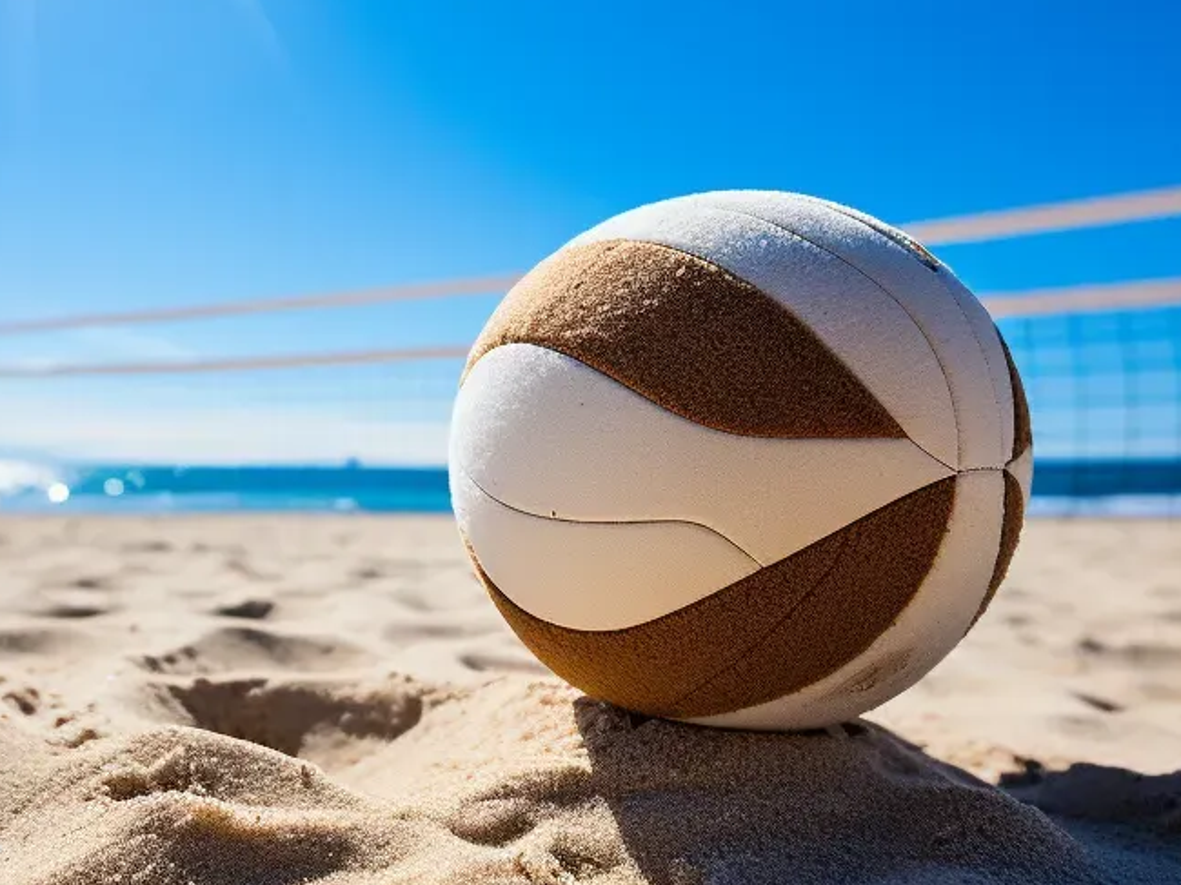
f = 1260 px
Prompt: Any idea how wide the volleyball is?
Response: About 21 cm

